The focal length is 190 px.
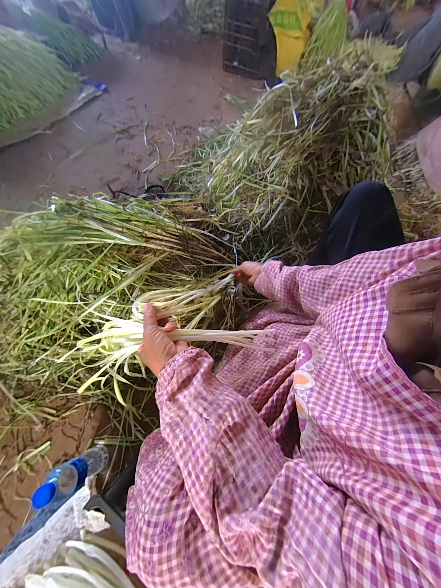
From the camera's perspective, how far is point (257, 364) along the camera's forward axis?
0.411 metres

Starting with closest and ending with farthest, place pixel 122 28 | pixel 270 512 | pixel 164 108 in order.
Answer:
pixel 270 512 < pixel 164 108 < pixel 122 28

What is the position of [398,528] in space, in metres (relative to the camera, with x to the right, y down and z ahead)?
(0.110, 0.145, 0.120)

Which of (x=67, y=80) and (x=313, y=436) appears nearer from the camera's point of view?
(x=313, y=436)

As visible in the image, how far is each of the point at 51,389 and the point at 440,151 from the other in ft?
6.410

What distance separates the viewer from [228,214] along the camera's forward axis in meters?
0.835

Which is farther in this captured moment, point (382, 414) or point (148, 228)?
point (148, 228)

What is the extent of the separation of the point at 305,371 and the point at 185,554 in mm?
222

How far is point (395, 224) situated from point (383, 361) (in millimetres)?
396

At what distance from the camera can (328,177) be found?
0.710m

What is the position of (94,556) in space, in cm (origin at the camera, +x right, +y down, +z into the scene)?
(-19.5, 40.5, 30.0)

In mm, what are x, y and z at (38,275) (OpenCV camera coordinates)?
(-462, -48, 494)

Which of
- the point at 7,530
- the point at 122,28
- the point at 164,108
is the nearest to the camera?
the point at 7,530

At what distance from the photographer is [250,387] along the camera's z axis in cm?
32.4

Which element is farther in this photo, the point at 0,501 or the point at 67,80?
the point at 67,80

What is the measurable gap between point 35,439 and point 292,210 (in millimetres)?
1092

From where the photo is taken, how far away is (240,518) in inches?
7.17

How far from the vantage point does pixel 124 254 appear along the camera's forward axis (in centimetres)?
53.7

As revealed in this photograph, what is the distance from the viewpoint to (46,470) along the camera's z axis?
52.3cm

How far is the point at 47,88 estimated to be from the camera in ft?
4.098

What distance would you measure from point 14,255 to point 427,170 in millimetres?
1816

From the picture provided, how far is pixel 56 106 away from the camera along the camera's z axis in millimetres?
1218

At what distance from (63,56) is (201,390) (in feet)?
7.559
